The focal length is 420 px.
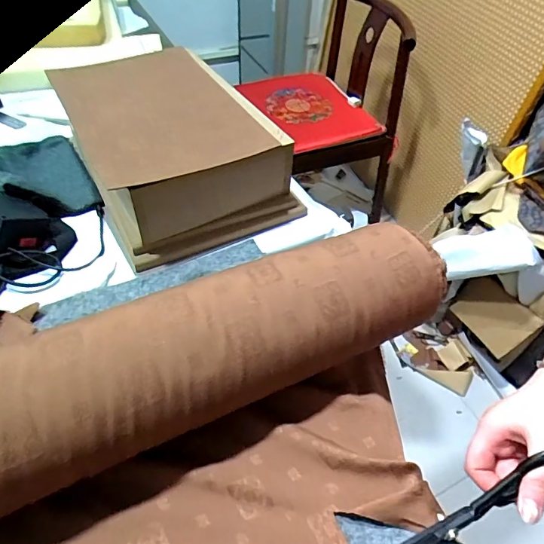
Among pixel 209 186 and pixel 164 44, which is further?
pixel 164 44

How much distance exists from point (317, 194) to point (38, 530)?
164.5 cm

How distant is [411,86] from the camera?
138.4cm

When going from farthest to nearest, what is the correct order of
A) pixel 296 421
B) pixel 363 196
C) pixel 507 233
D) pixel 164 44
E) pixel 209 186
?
pixel 363 196
pixel 507 233
pixel 164 44
pixel 209 186
pixel 296 421

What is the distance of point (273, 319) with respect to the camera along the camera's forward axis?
0.370m

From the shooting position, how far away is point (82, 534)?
350 mm

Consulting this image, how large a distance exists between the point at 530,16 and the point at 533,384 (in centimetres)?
116.3

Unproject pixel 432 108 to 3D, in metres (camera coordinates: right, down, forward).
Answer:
(0.568, -0.576, 1.494)

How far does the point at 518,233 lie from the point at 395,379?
1.779ft

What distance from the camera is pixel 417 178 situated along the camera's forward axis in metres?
1.763

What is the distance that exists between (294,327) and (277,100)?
1151mm

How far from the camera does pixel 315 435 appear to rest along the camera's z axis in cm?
41.1

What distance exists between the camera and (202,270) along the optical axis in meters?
0.548

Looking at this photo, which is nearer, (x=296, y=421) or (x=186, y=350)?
(x=186, y=350)

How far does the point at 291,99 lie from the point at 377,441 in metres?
1.243

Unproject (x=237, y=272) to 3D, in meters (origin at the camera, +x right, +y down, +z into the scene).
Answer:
(-0.033, 0.000, 0.408)

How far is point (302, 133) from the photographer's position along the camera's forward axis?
50.17 inches

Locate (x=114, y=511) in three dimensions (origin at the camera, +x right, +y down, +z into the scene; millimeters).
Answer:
(-135, 205, 362)

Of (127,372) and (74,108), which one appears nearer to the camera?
(127,372)

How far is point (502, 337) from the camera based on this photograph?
119.9cm

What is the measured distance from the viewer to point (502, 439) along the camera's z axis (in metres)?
0.378

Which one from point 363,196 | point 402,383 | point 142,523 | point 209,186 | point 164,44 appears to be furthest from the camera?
point 363,196

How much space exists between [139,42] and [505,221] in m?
0.944
